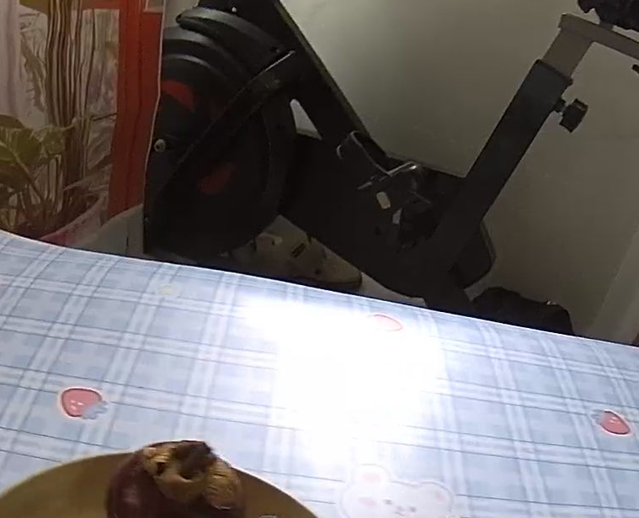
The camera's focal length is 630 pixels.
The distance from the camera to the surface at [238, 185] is 119.4 cm.
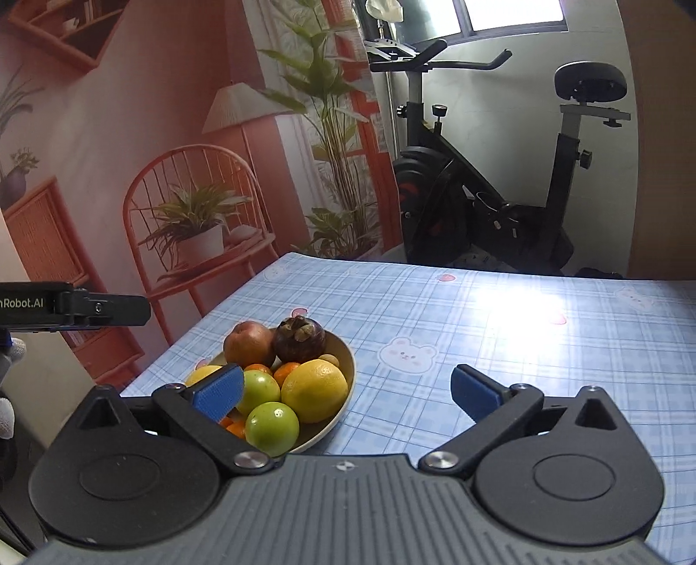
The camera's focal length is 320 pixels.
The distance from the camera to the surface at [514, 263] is 101.7 cm.
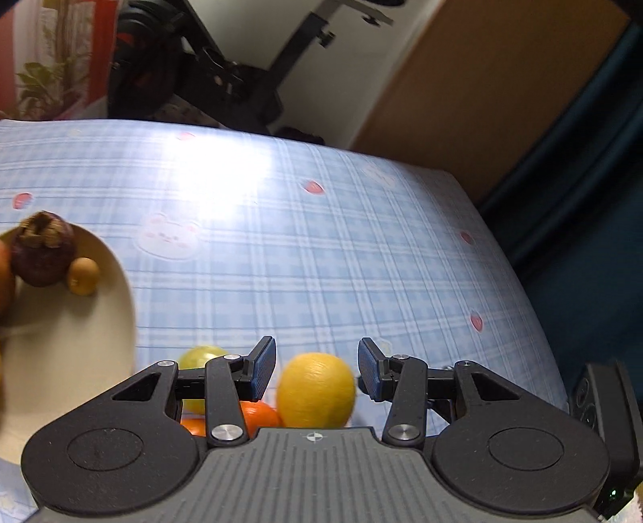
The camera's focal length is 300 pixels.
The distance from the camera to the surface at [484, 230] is 49.6 cm.
